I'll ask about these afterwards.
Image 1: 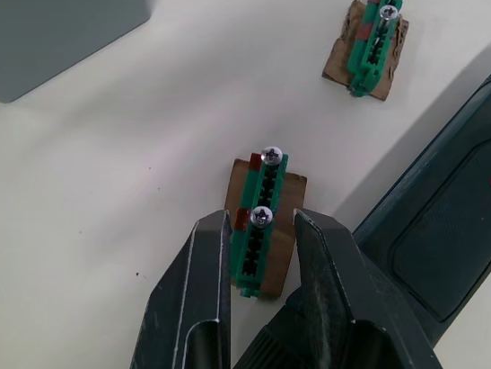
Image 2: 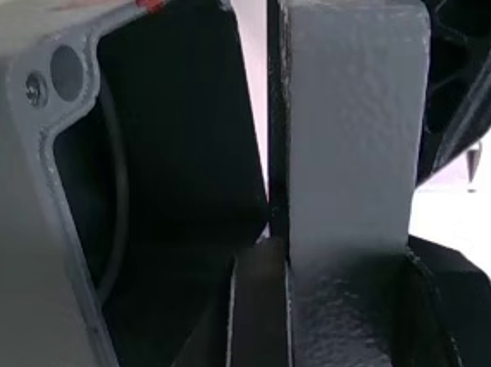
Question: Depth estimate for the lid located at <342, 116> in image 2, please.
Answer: 8.0 cm

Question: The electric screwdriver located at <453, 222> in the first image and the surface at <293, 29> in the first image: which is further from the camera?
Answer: the surface at <293, 29> in the first image

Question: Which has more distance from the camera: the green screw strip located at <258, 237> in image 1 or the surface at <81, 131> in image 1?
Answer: the surface at <81, 131> in image 1

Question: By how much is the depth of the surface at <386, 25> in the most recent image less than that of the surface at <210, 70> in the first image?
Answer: 7.1 cm

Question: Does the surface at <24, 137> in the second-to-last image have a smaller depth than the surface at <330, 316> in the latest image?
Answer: no

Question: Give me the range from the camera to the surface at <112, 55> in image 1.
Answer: 14.5 cm

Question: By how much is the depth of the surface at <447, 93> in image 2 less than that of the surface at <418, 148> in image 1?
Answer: 2.0 cm

